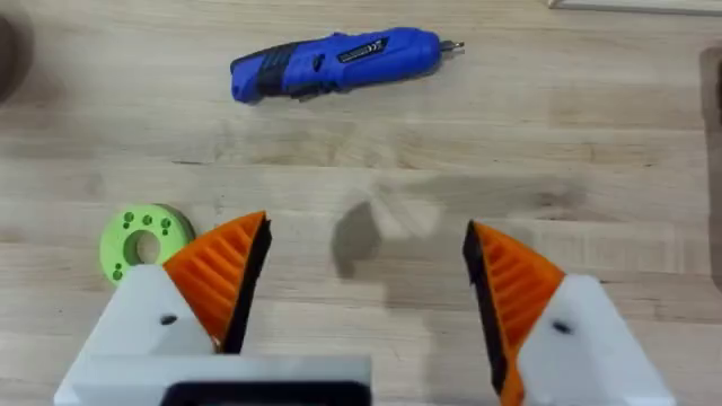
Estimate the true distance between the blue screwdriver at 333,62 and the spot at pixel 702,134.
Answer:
365 mm
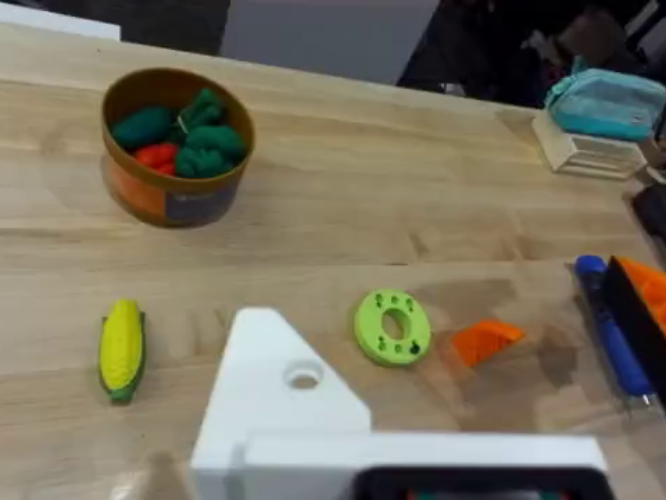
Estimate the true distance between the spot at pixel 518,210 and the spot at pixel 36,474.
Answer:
670 mm
